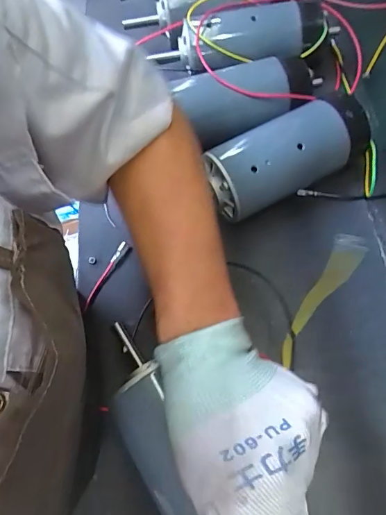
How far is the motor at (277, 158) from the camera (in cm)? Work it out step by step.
Edges: (213, 191), (366, 115)
True span: about 16.7 cm
Span in the image = sqrt((366 - 213)^2 + (191 - 115)^2) = 171 px
Focal length: about 390 px
Distance from the camera = focal length * true span / span in the image = 390 * 16.7 / 171 = 38.1 cm
